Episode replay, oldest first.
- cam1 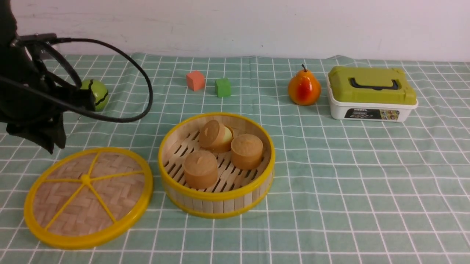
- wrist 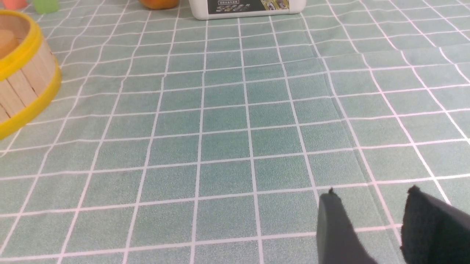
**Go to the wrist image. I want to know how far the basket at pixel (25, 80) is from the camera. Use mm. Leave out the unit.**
349

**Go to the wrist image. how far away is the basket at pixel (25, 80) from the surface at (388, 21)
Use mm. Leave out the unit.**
449

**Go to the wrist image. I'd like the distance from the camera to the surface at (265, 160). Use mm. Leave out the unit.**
291

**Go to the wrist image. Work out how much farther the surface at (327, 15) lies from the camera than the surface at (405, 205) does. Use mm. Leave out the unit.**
250

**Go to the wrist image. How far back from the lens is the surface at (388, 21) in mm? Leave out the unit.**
456

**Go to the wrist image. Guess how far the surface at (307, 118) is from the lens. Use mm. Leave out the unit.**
325

